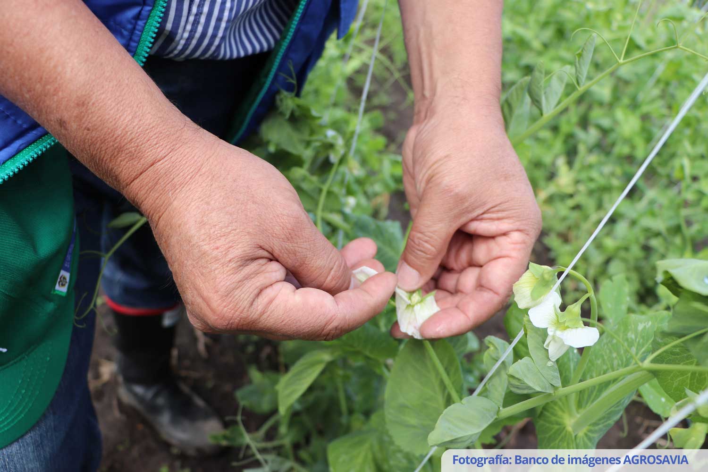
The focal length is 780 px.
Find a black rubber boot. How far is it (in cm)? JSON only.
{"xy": [161, 385], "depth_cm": 118.8}
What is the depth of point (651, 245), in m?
1.342
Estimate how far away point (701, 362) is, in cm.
56.9
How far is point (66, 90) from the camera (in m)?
0.580
